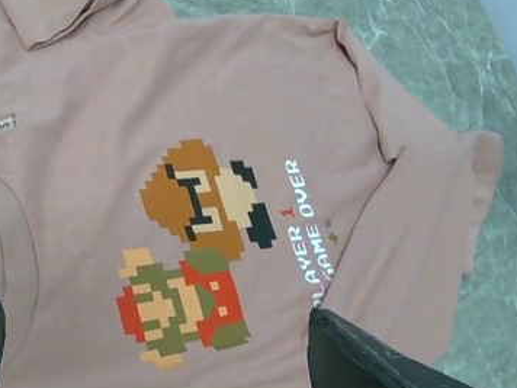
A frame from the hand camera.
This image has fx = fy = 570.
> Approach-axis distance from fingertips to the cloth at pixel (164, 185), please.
I'd say 24.4 centimeters.
